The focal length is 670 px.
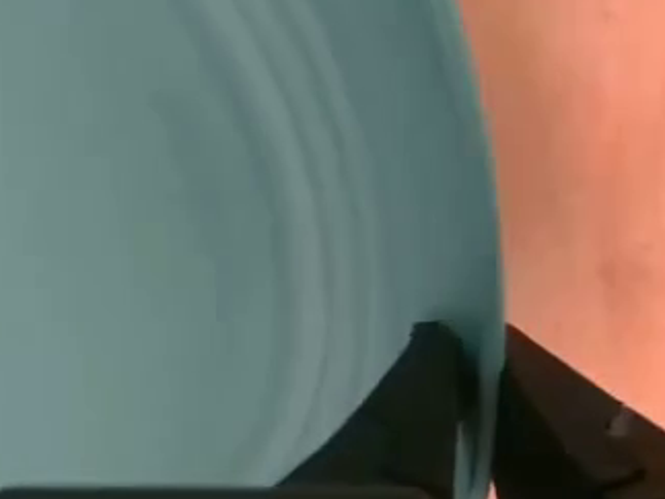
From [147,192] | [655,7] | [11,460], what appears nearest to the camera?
[655,7]

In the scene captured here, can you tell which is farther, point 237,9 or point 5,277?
point 5,277

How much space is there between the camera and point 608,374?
129 millimetres

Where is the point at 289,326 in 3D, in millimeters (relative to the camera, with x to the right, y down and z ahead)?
(-8, 14, 127)

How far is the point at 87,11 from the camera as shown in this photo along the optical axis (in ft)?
0.376

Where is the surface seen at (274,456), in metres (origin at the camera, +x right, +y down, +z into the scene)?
(-0.011, 0.041, 0.134)

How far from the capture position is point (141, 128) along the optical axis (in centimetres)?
12.0

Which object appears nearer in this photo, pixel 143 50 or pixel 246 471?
pixel 143 50

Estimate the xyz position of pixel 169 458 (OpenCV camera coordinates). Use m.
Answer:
(-0.032, 0.042, 0.140)

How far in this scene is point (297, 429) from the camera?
0.430 ft

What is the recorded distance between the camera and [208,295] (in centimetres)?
12.8

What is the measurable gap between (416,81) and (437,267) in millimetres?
32

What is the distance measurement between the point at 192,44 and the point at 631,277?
0.089 meters

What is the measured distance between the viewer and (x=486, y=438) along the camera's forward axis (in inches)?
3.74

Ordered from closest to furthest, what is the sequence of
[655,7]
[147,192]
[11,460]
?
1. [655,7]
2. [147,192]
3. [11,460]

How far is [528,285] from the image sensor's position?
0.124m

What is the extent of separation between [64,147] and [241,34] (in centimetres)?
3.9

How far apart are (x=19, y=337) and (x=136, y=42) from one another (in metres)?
0.064

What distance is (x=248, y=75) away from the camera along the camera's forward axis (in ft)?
0.371

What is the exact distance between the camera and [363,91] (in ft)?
0.363

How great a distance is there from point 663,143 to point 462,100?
0.036 meters

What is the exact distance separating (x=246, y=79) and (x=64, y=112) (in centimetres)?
3.4

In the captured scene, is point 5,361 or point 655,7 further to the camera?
point 5,361
